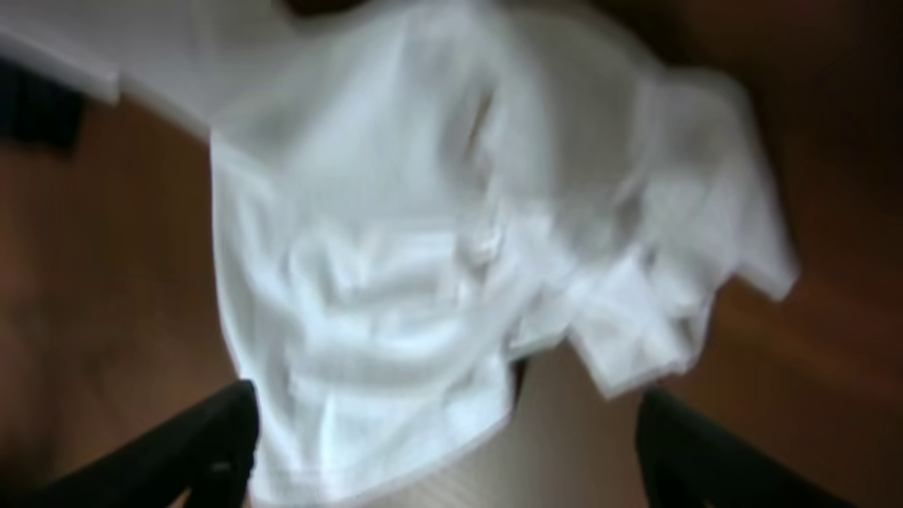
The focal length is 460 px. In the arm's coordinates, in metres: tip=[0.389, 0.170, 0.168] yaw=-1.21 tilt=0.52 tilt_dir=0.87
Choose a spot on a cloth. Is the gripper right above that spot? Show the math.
Cloth: pixel (494, 195)
Going straight down, the gripper lands at: (531, 318)
Error right in the picture ~ -0.022 m
Error up in the picture ~ 0.071 m
Picture right, in the arm's axes = (cos(yaw), sin(yaw)) = (cos(-1.21), sin(-1.21)) = (0.353, -0.936)
Picture up, in the arm's axes = (-sin(yaw), cos(yaw)) = (0.936, 0.353)
Move = error right * picture right + error up * picture up = -0.022 * (0.353, -0.936) + 0.071 * (0.936, 0.353) = (0.059, 0.046) m
Goal = tip + move = (0.389, 0.170) + (0.059, 0.046) = (0.448, 0.216) m
Distance to move = sqrt(0.059**2 + 0.046**2) = 0.075 m
Lined up (within 0.02 m)? 0.075 >= 0.02, so no
